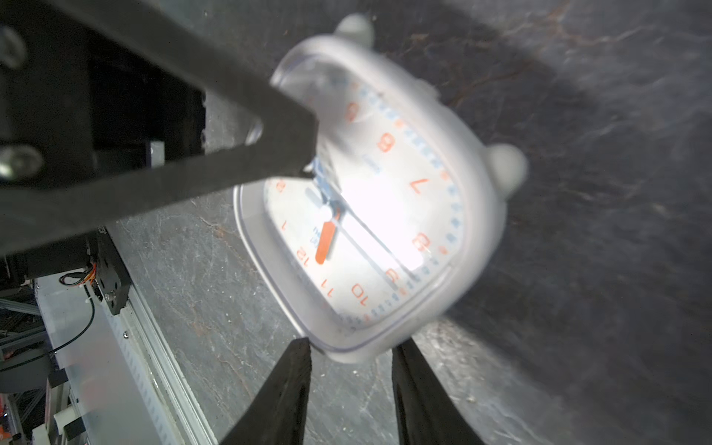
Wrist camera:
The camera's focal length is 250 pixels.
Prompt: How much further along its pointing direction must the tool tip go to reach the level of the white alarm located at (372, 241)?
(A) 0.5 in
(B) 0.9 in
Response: (A) 0.5 in

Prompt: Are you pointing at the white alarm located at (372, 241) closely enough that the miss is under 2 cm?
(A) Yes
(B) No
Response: (B) No

